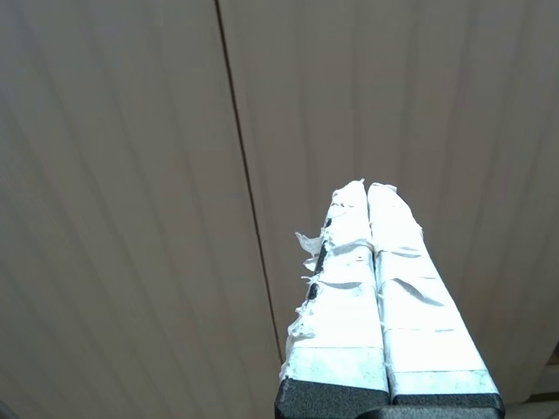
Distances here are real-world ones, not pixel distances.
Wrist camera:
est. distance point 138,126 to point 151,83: 4.2 cm
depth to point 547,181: 40.3 cm
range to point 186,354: 58.4 cm
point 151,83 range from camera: 35.1 cm
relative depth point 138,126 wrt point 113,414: -31.7 cm
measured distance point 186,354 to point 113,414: 21.8 cm
